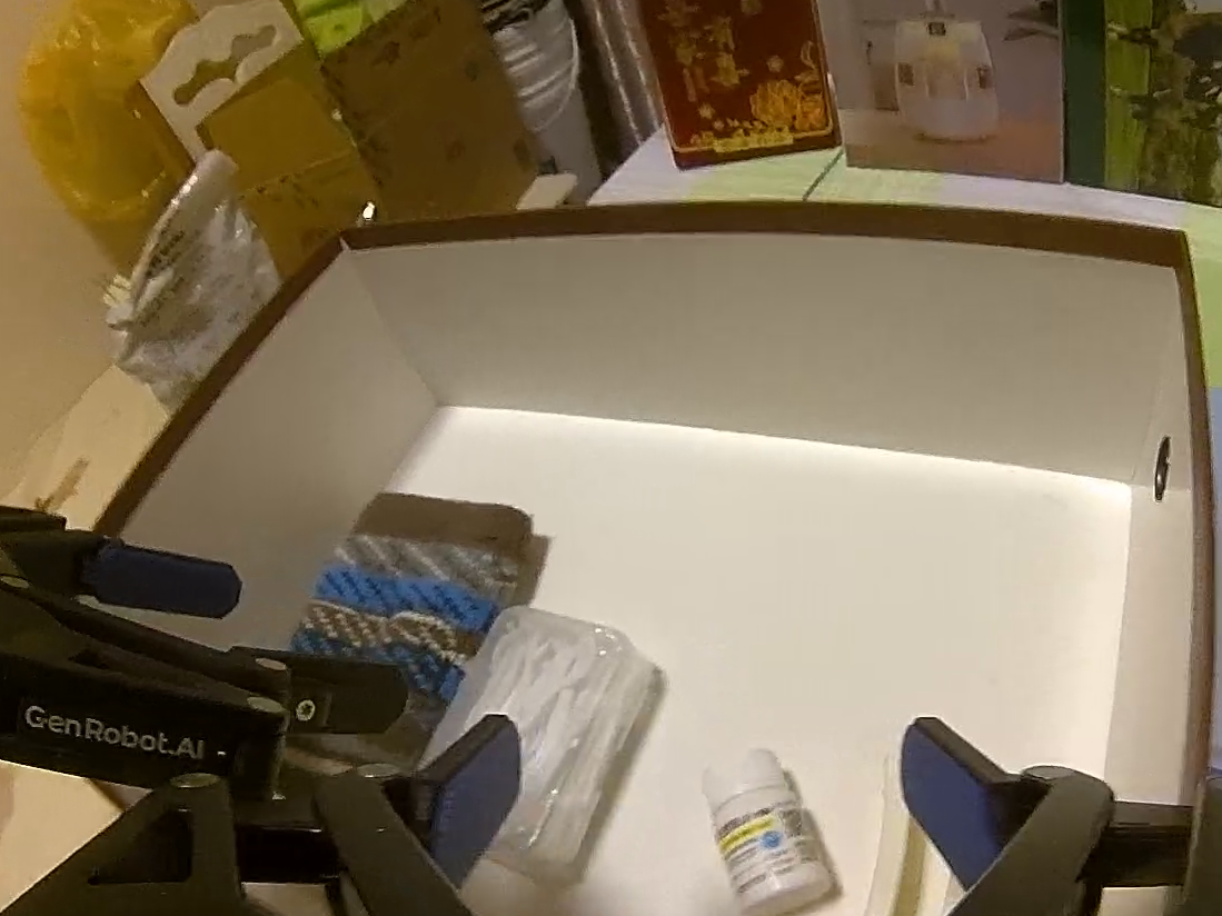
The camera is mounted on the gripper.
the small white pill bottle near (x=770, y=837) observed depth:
22.4 cm
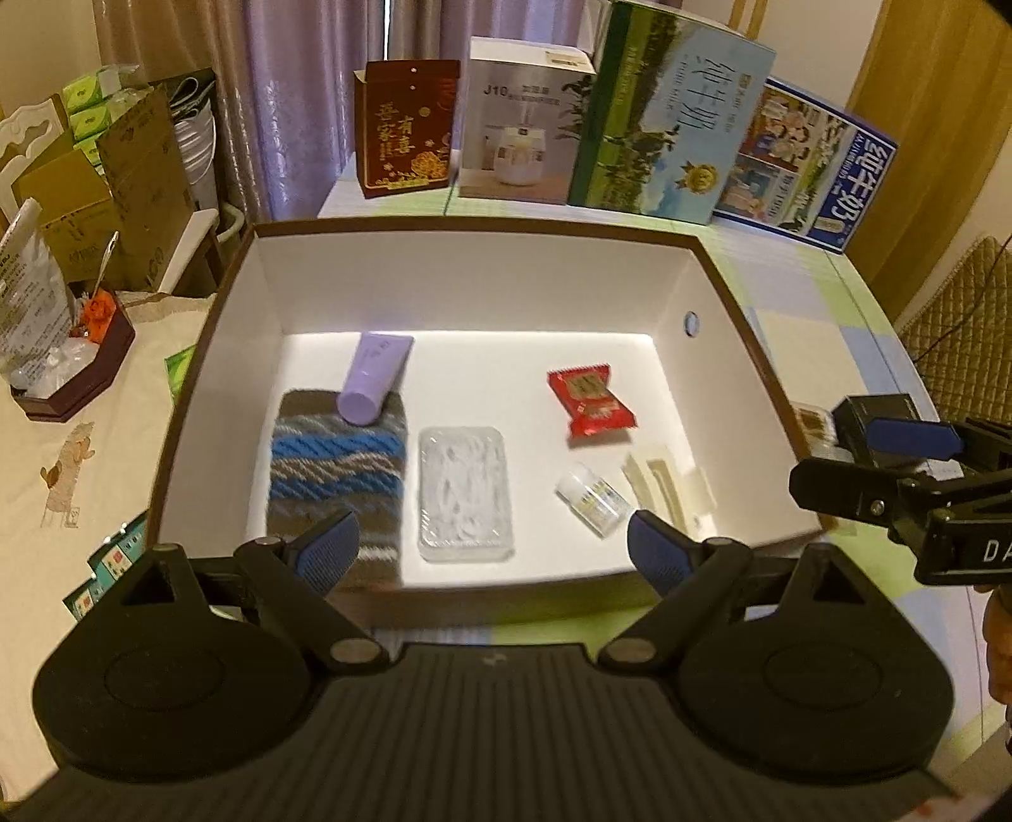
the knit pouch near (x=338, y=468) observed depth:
28.9 cm
